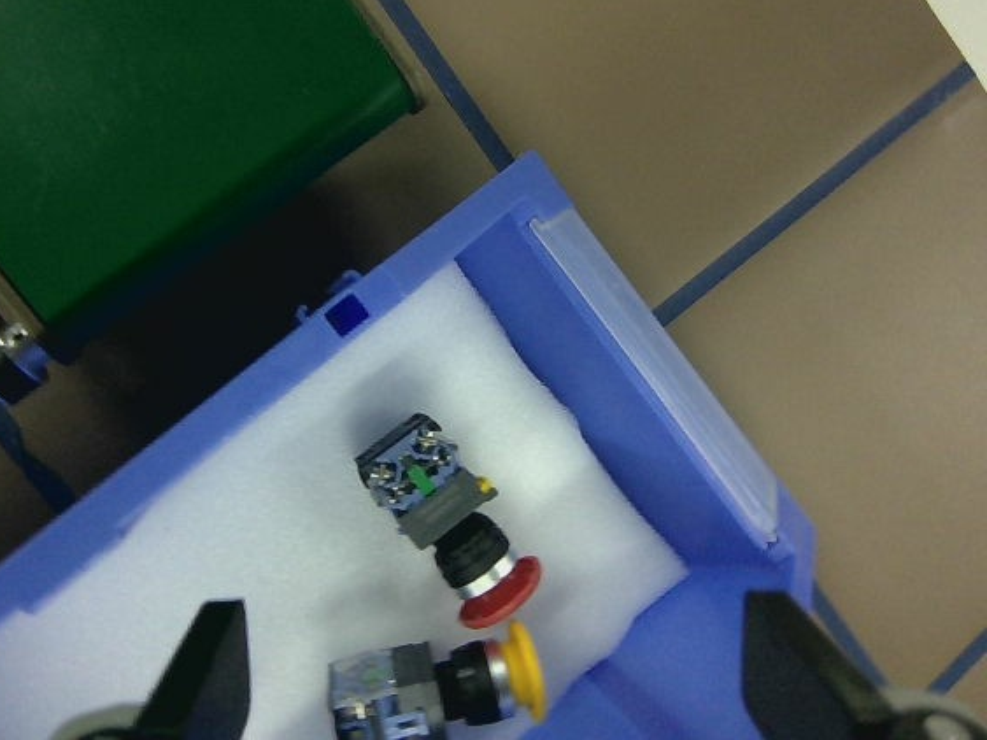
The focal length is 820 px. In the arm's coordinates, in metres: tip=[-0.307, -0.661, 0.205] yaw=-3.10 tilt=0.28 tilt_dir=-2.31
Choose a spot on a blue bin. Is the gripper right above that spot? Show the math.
Blue bin: at (681, 460)
Going straight down, the gripper lands at: (386, 510)
Gap right in the image ≈ 0.115 m
Gap up in the image ≈ 0.014 m
Image right, in the arm's axes = (cos(yaw), sin(yaw)) = (cos(-3.10), sin(-3.10)) = (-0.999, -0.042)
Image up, in the arm's axes = (-sin(yaw), cos(yaw)) = (0.042, -0.999)
Move = gap right * image right + gap up * image up = 0.115 * (-0.999, -0.042) + 0.014 * (0.042, -0.999) = (-0.114, -0.019) m
New position = tip + move = (-0.307, -0.661) + (-0.114, -0.019) = (-0.421, -0.680) m
Distance to move = sqrt((-0.114)^2 + (-0.019)^2) = 0.116 m
Lined up (within 0.02 m)? 0.116 >= 0.02, so no
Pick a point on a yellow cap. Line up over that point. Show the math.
Yellow cap: at (525, 674)
Going straight down, the gripper lands at: (386, 510)
Gap right in the image ≈ 0.048 m
Gap up in the image ≈ -0.059 m
Image right, in the arm's axes = (cos(yaw), sin(yaw)) = (cos(-3.10), sin(-3.10)) = (-0.999, -0.042)
Image up, in the arm's axes = (-sin(yaw), cos(yaw)) = (0.042, -0.999)
Move = gap right * image right + gap up * image up = 0.048 * (-0.999, -0.042) + (-0.059) * (0.042, -0.999) = (-0.050, 0.057) m
New position = tip + move = (-0.307, -0.661) + (-0.050, 0.057) = (-0.357, -0.604) m
Distance to move = sqrt((-0.050)^2 + 0.057^2) = 0.076 m
Already lined up (within 0.02 m)? 0.076 >= 0.02, so no
